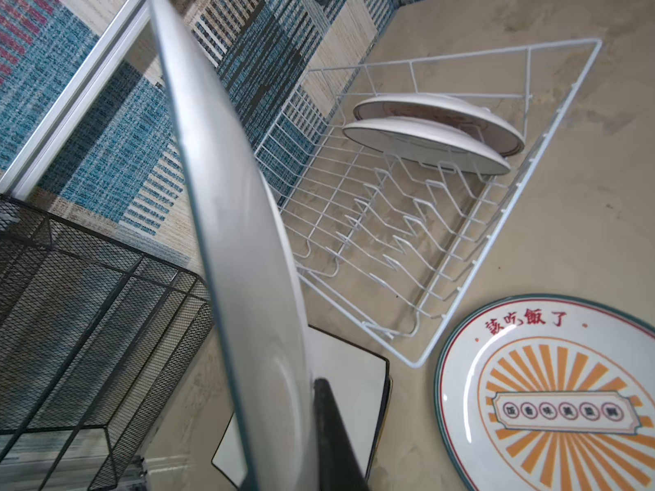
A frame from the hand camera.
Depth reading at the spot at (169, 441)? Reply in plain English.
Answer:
Relative to the camera, the spot at (169, 441) sits at a depth of 0.518 m.
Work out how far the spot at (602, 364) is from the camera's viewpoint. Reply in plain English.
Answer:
Measured from the camera, the spot at (602, 364) is 0.266 m away.
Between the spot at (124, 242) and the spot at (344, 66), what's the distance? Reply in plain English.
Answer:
The direct distance between the spot at (124, 242) and the spot at (344, 66) works out to 0.602 m.
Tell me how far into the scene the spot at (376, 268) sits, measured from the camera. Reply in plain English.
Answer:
The camera is separated from the spot at (376, 268) by 0.429 m.
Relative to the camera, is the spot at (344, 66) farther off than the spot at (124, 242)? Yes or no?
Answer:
Yes
